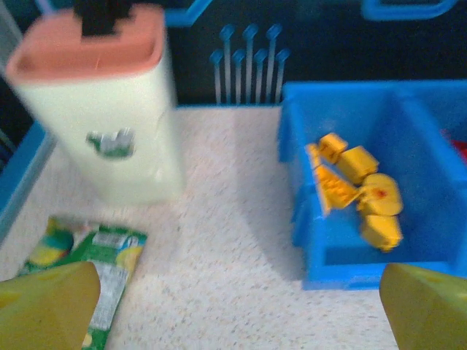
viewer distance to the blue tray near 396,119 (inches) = 13.7
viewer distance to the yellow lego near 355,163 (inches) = 15.1
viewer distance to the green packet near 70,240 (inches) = 13.0
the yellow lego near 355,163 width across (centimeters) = 4.4
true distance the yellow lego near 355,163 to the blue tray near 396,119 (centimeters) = 7.3
